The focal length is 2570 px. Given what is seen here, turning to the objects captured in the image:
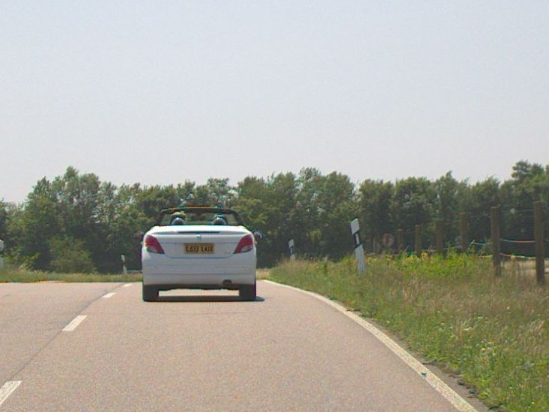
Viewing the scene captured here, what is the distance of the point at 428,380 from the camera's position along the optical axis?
19164 mm

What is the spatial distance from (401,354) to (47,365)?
10.4 feet

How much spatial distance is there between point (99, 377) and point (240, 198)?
18995 mm

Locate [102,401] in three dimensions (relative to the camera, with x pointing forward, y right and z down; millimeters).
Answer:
(17483, -1174, 1320)

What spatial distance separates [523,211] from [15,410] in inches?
921

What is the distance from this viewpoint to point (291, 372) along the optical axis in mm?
19900

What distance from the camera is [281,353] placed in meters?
22.3

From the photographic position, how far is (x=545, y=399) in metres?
16.3

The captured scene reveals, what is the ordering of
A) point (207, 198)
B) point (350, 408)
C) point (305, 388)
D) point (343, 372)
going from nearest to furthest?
point (350, 408), point (305, 388), point (343, 372), point (207, 198)

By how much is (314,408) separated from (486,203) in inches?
1094

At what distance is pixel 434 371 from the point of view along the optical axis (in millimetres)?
20105

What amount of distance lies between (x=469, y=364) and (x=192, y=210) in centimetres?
1672

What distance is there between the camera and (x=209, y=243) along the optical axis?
3634 centimetres

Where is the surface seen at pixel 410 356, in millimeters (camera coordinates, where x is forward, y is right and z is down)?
(21725, 1144, 1269)

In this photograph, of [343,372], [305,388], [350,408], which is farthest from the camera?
[343,372]

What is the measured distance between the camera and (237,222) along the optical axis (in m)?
36.6

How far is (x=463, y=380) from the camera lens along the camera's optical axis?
1918cm

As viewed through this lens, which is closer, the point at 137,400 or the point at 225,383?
the point at 137,400

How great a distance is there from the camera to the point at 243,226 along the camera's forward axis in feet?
120

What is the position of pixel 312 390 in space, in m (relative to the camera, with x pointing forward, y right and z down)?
(18.22, 0.27, 1.30)

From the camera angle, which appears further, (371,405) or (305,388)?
(305,388)

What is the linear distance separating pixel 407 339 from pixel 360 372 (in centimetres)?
454

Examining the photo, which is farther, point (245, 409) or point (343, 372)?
point (343, 372)
